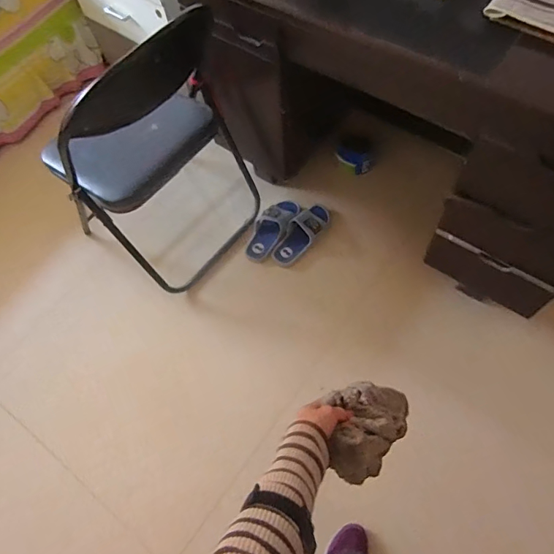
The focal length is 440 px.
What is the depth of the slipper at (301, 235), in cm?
148.2
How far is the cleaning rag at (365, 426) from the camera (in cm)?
60.2
